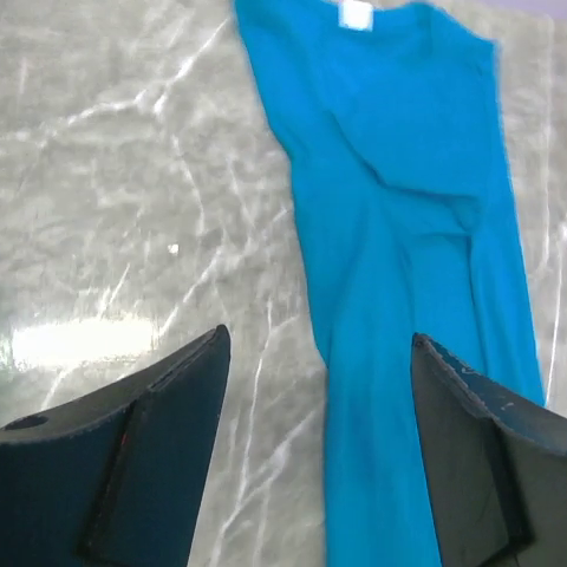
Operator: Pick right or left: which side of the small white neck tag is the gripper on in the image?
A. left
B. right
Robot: A.
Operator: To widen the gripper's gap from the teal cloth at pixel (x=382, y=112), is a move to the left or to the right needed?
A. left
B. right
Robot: A.
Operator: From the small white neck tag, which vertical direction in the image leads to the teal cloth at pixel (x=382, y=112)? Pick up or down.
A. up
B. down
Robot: B.
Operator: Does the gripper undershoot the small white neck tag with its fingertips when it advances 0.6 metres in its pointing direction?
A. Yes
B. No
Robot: B.
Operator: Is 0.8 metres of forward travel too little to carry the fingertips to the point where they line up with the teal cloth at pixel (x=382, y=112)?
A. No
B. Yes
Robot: A.
